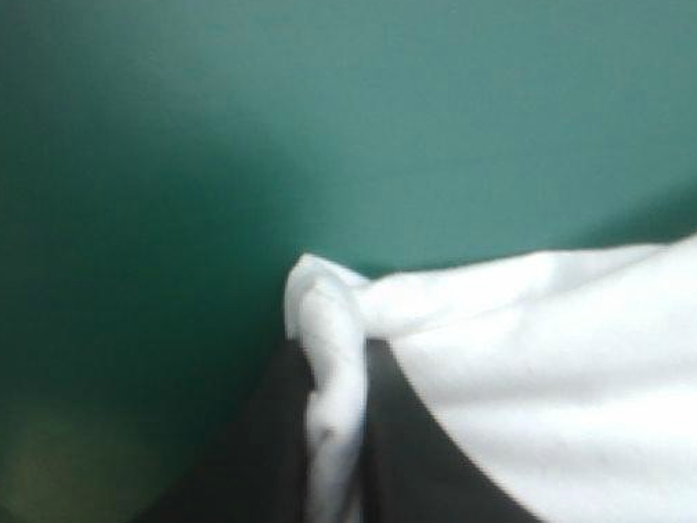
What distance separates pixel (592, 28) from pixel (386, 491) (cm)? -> 9.2
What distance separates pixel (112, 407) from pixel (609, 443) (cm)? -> 9.1
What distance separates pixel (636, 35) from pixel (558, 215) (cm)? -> 3.6
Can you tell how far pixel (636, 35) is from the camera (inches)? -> 4.9
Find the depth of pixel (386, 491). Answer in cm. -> 7.6
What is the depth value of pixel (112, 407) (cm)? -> 12.1
